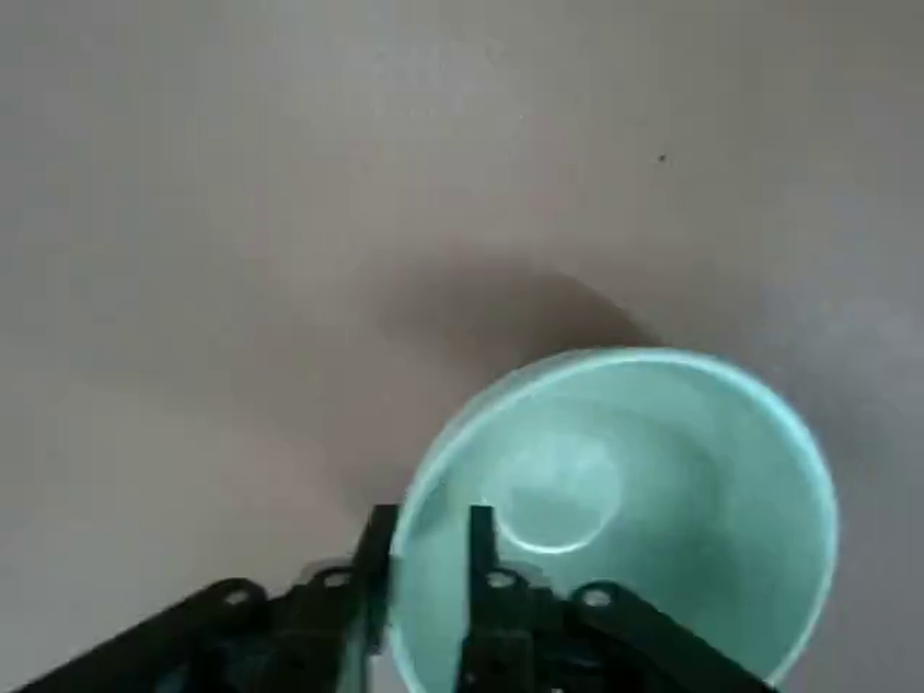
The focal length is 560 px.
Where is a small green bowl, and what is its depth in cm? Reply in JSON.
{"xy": [650, 469], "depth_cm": 17.7}
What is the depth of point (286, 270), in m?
0.193
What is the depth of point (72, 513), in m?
0.229
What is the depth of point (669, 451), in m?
0.170
